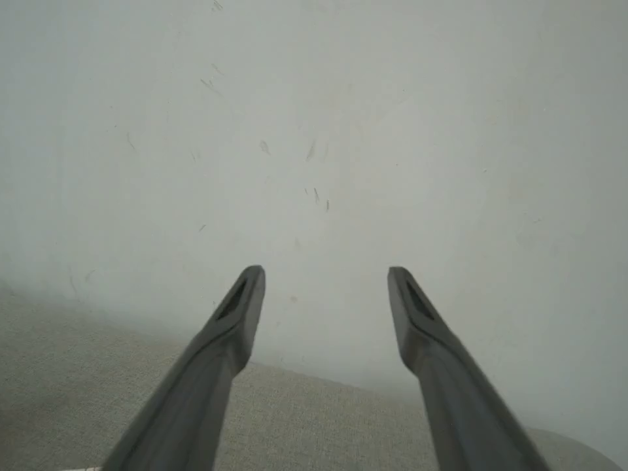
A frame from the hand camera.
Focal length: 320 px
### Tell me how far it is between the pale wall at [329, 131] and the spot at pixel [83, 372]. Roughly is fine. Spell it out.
thirty-eight centimetres

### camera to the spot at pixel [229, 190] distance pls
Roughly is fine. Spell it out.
forty-six centimetres

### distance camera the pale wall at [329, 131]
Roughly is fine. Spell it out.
forty-one centimetres

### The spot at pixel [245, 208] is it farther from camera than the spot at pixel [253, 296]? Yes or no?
yes

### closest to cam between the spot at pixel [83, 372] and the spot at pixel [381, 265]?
the spot at pixel [83, 372]

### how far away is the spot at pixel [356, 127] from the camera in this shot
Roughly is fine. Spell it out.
forty-one centimetres

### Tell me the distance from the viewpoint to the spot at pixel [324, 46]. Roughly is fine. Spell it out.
thirty-nine centimetres

